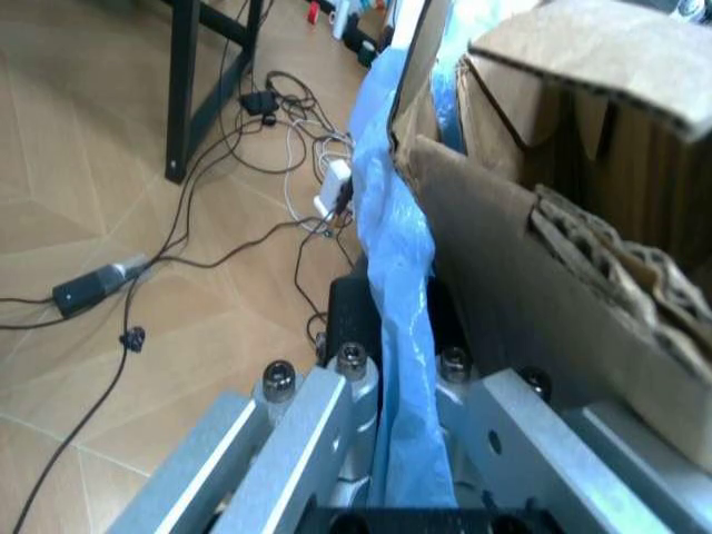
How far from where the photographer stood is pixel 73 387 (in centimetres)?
76.7

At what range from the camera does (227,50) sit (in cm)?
166.2

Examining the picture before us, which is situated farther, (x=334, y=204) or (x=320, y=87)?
(x=320, y=87)

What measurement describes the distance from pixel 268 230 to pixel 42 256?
591 millimetres

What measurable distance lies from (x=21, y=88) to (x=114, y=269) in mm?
637

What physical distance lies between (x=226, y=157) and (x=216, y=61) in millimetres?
494

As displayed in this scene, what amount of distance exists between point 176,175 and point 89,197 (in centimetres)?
23.6

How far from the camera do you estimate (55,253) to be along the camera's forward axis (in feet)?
2.94

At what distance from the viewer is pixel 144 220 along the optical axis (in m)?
1.04

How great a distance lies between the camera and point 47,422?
71.9 cm

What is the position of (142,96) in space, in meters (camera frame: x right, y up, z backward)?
(-0.766, 0.488, -1.309)

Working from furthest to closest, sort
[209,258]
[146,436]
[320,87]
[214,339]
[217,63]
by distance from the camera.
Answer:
[320,87], [217,63], [209,258], [214,339], [146,436]

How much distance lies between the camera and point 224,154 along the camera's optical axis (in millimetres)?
1321

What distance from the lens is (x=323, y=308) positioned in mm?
1139

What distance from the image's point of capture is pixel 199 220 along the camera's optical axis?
1.12 meters

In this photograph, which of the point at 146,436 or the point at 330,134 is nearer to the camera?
the point at 146,436

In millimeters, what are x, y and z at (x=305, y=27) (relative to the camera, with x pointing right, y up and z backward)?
(-282, 1119, -2166)

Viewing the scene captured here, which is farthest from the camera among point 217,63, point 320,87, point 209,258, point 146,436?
point 320,87

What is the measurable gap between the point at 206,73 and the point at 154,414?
114.1 cm

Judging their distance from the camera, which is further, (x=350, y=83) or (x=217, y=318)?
(x=350, y=83)

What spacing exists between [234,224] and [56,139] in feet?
1.77

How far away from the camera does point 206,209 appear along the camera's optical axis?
1158 mm

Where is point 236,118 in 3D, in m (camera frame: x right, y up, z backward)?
(-0.468, 0.471, -1.452)
